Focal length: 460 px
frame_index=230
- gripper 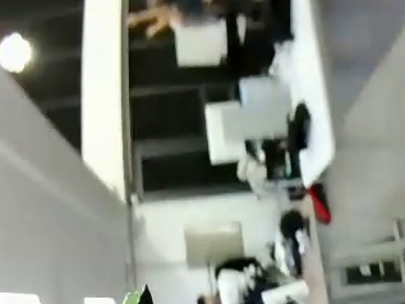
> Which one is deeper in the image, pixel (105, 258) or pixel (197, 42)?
Pixel (197, 42) is the more distant one.
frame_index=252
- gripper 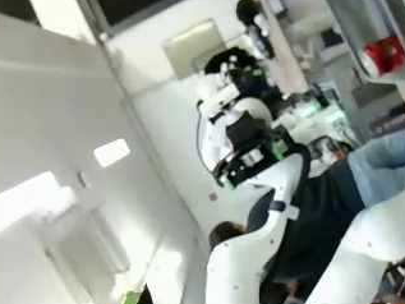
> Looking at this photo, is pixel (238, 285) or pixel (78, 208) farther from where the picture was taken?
Pixel (78, 208) is deeper.
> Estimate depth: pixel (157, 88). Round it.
Somewhere near 20 feet.
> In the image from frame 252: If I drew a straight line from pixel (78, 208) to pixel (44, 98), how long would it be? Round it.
Looks like 4 feet.
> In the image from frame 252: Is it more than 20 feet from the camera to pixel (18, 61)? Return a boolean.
False
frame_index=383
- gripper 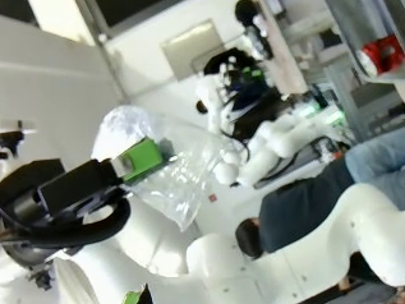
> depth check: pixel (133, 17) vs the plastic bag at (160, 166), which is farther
Pixel (133, 17) is deeper.
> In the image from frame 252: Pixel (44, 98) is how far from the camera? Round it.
Somewhere near 13 feet.
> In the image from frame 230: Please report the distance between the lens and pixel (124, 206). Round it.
The camera is 20 feet from pixel (124, 206).
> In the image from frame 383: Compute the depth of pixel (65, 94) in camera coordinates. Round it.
Estimated at 14 feet.
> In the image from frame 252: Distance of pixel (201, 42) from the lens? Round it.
Estimated at 20 feet.
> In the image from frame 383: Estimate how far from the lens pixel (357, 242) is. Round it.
3 feet.
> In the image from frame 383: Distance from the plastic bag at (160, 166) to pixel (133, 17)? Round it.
Around 20 feet, point to point.
